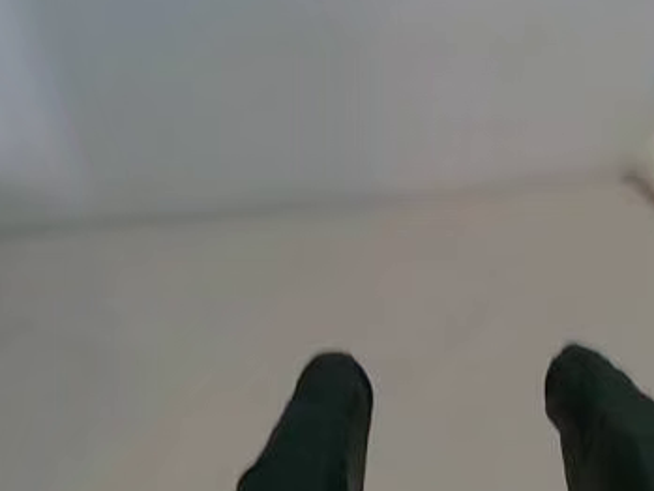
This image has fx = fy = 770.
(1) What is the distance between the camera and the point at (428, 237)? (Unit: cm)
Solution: ~97.6 cm
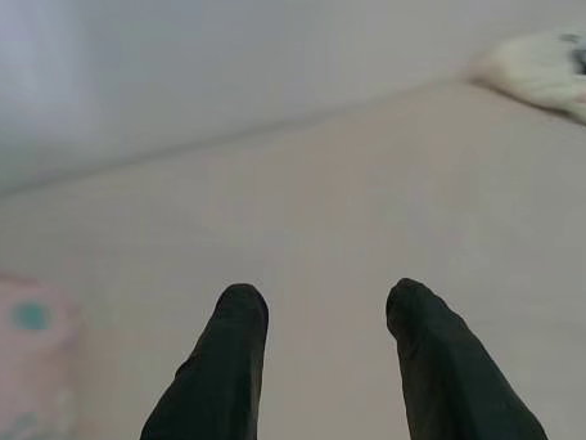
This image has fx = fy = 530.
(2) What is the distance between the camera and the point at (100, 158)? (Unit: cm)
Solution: ~87.1 cm
